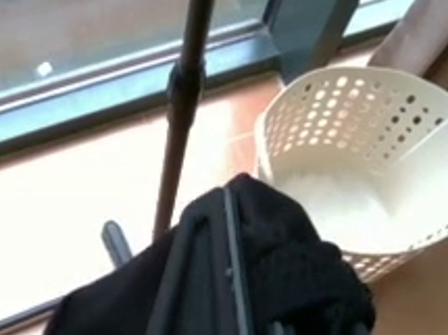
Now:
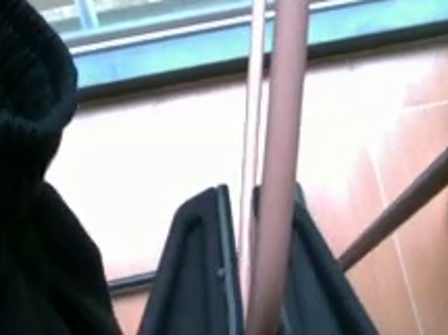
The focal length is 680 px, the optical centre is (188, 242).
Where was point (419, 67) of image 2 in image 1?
[205, 115]
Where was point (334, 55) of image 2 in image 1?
[132, 114]
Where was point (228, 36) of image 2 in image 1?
[36, 110]
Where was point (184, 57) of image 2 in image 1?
[1, 132]
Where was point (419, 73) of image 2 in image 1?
[206, 120]
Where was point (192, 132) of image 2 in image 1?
[18, 195]
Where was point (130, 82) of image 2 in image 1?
out of view
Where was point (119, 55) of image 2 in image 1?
out of view
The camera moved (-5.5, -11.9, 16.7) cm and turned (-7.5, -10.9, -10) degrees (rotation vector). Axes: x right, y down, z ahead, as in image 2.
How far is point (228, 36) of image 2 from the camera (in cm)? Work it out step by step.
Match in image 1: (36, 110)
Lens distortion: small
Corrected for the turn = (36, 110) rotated by (7.5, 10.9, 10) degrees = (198, 5)
Disparity in y = 5 − 36 = -31 px
Pixels from centre = 5 − 242 = -237 px
Depth = (focal length × move down − pixels from centre × move ahead) ÷ disparity = (680 × (-11.9) − (-237) × 16.7) ÷ (-31) = (-8092 − (-3957.9)) ÷ (-31) = -4134.1 ÷ (-31) = 133.4 cm
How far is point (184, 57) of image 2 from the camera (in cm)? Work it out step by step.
Match in image 1: (1, 132)
Lens distortion: small
Corrected for the turn = (1, 132) rotated by (7.5, 10.9, 10) degrees = (160, 23)
Disparity in y = 23 − 57 = -34 px
Pixels from centre = 23 − 242 = -219 px
Depth = (focal length × move down − pixels from centre × move ahead) ÷ disparity = (680 × (-11.9) − (-219) × 16.7) ÷ (-34) = (-8092 − (-3657.3)) ÷ (-34) = -4434.7 ÷ (-34) = 130.4 cm
